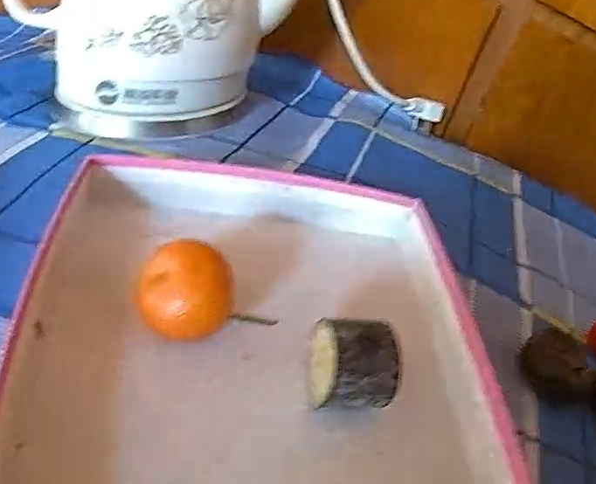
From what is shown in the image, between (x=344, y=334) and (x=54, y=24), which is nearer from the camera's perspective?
(x=344, y=334)

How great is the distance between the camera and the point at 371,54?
1.648 feet

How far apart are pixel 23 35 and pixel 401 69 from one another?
0.400 metres

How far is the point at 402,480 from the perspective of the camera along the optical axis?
0.621 feet

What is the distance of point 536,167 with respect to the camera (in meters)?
0.514

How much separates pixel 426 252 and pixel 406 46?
0.290 m

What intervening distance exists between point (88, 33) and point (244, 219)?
174mm

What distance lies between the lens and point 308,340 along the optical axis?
23.8 centimetres

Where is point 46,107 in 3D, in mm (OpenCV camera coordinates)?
(-193, -118, 382)

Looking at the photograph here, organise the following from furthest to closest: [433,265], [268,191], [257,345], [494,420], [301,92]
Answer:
[301,92]
[268,191]
[433,265]
[257,345]
[494,420]

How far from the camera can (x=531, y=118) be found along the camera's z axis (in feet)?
1.609

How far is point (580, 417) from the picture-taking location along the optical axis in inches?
9.99

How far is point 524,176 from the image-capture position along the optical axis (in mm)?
521

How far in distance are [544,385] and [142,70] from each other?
0.309m

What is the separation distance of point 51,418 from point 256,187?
0.164 meters

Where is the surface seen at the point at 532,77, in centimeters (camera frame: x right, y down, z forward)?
(21.5, -17.3, 47.1)

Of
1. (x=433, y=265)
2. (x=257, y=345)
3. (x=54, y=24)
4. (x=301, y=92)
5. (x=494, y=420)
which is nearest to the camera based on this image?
(x=494, y=420)

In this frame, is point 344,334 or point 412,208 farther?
point 412,208

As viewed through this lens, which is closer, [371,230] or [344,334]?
[344,334]

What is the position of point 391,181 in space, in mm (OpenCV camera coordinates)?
(66, -46, 387)

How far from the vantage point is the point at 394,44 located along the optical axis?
49.2cm

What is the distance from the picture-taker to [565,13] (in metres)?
0.426

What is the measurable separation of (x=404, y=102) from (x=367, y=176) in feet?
0.412
